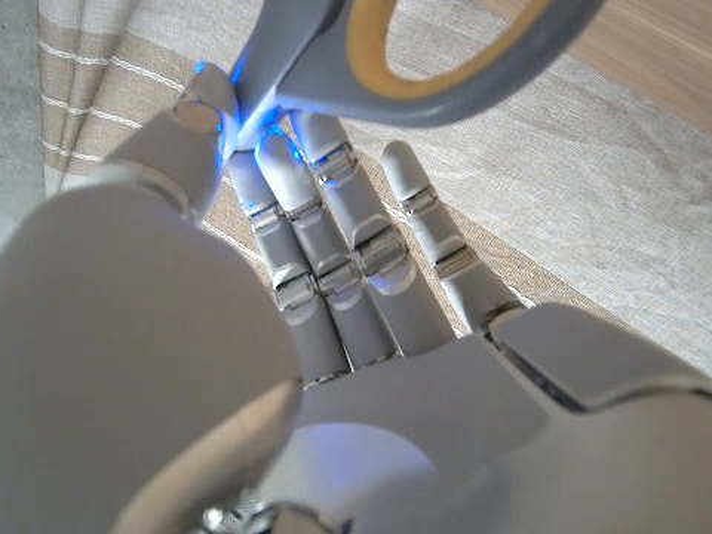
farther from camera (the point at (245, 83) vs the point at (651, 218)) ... the point at (651, 218)
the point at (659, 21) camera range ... 28.5 centimetres
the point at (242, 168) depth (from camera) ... 11.5 centimetres
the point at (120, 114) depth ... 69.7 centimetres
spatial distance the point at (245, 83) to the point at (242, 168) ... 2.5 centimetres
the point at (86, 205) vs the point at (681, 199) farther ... the point at (681, 199)
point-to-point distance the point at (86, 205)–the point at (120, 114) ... 85.3 centimetres
